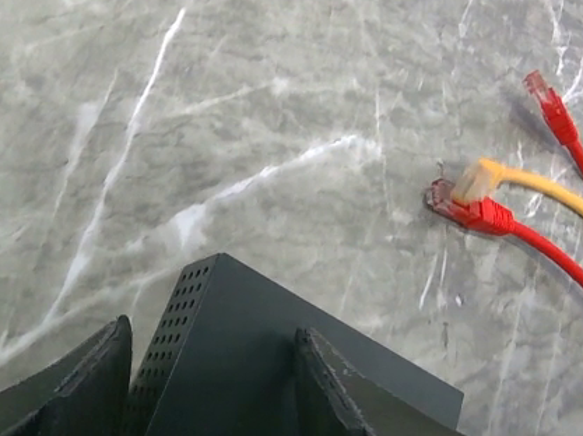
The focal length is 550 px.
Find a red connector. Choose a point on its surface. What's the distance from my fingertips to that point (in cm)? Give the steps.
Where the fingertips would meet: at (213, 338), depth ≈ 14.9 cm
Red connector: at (555, 115), depth ≈ 27.0 cm
Ahead = object depth − fingertip depth = 27.0 − 14.9 = 12.1 cm
Right of the fingertips ≈ 16.5 cm
Down from the fingertips ≈ -9.6 cm
Distance = √(ahead² + right² + down²) = √(12.1² + 16.5² + (-9.6)²) = 22.6 cm
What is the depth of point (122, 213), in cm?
16.1
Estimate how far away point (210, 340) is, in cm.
14.4
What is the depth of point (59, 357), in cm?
14.7
